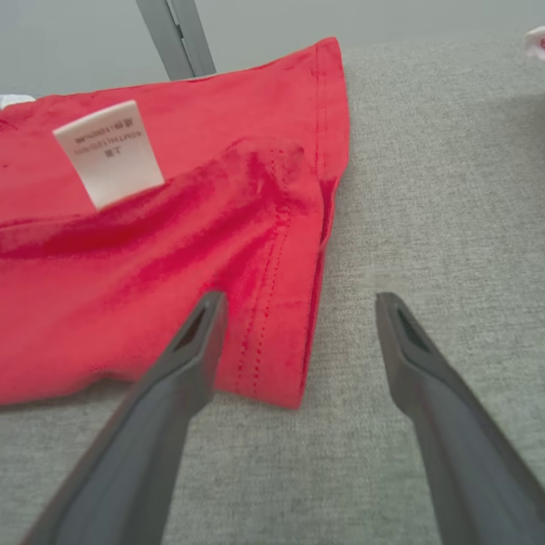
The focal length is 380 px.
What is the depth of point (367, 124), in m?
0.20
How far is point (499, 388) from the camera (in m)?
0.11
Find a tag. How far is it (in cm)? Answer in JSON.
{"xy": [104, 141], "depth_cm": 12.8}
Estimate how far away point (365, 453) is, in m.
0.10
